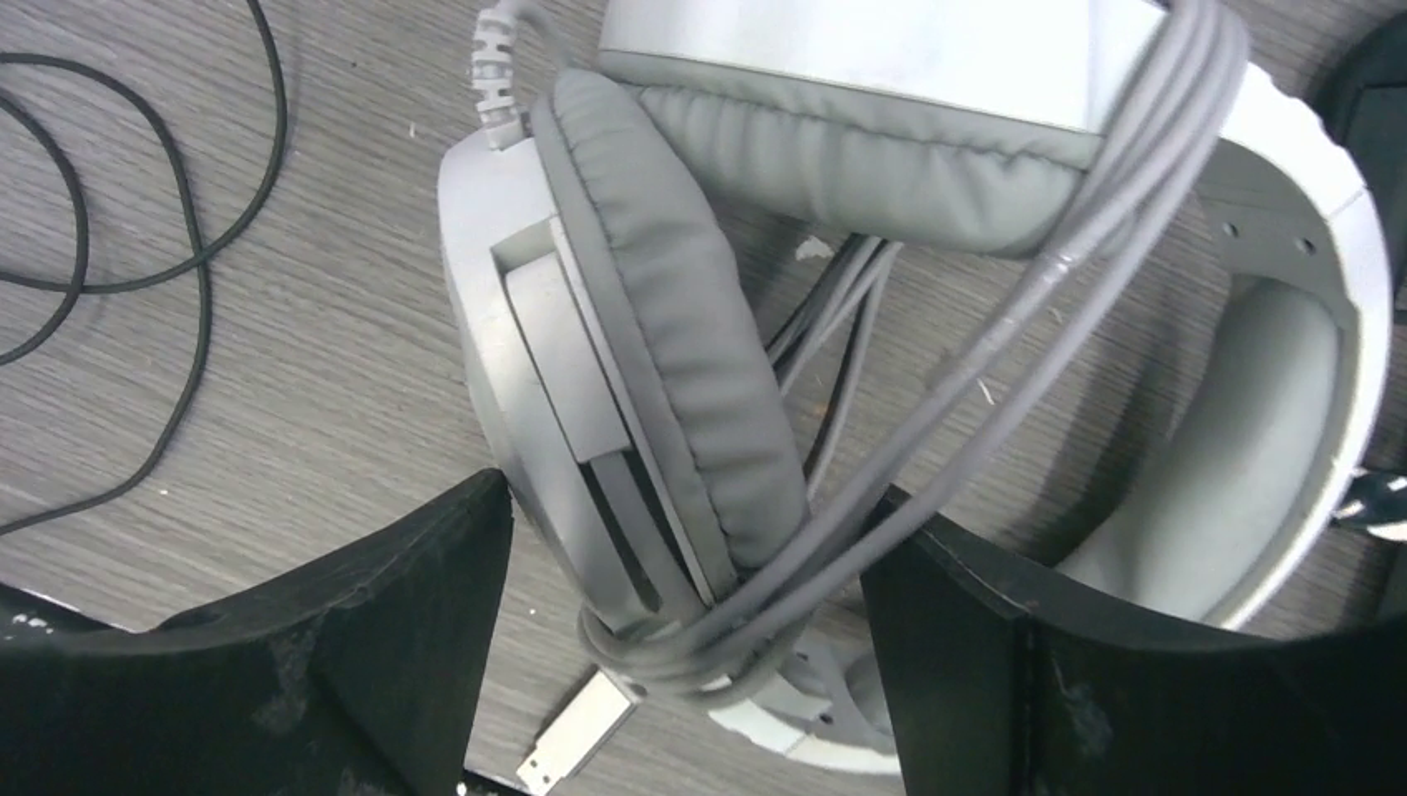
Can you estimate how long the ear cup at <647, 239> is?
1: 8.6 cm
2: 13.2 cm
3: 20.4 cm
4: 5.6 cm
=> 1
Do you know how wide the ear cup at <647, 239> is?
=> 2.3 cm
Checking: how far is the ear cup at <647, 239> from my camera right now?
1: 104.0 cm
2: 49.0 cm
3: 23.1 cm
4: 10.9 cm
=> 4
